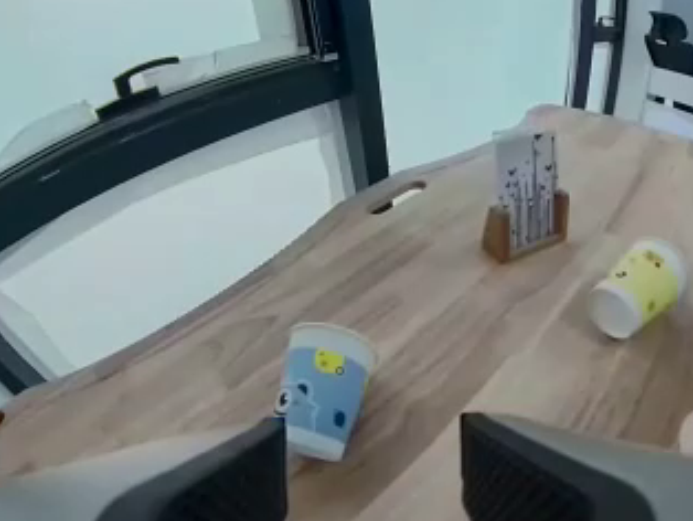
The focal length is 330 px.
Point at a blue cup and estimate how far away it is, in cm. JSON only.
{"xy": [323, 389], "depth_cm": 21.0}
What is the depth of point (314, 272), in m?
0.396
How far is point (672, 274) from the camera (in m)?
0.237
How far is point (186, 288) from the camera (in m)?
0.697
